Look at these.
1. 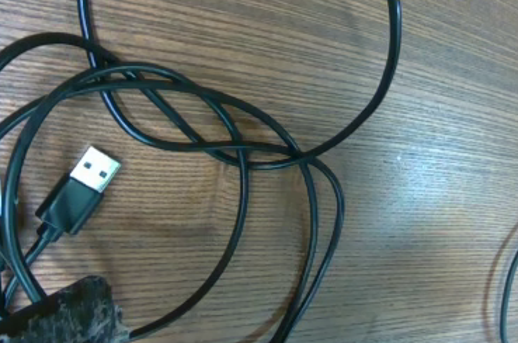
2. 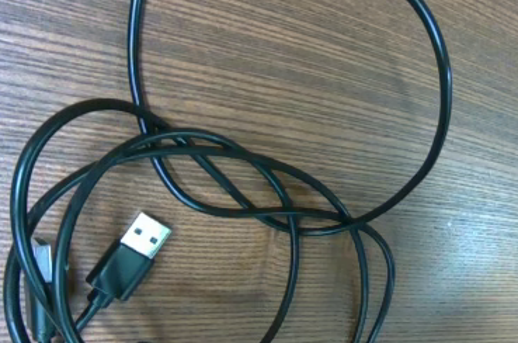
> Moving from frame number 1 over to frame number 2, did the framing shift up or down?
Up
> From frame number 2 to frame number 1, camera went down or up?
Down
